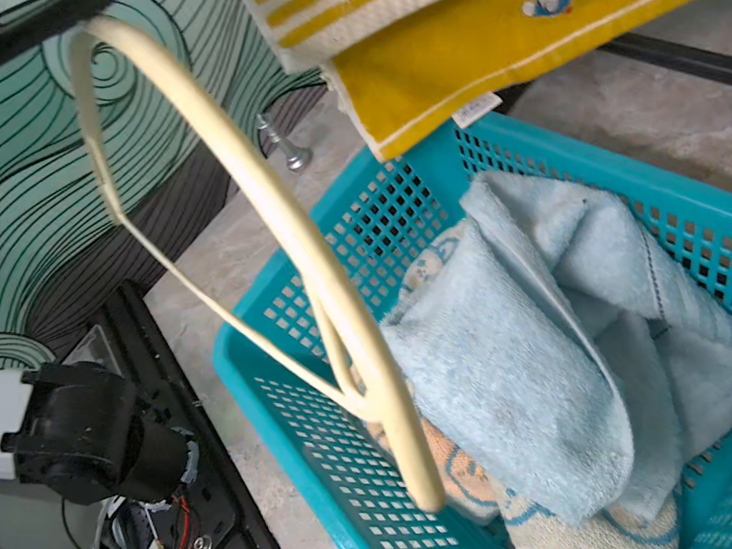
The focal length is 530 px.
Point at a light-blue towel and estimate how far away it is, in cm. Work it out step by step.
Position in the image: (576, 362)
Opposite edges: (472, 455), (655, 242)
Size in pixels = √((655 − 472)² + (455 − 242)²) = 281 px
Physical size ≈ 15.8 cm
Depth = focal length × physical size / size in pixels = 530 × 15.8 / 281 = 29.8 cm
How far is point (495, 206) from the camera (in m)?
0.329
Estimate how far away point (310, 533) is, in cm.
41.5
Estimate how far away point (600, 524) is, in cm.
28.2
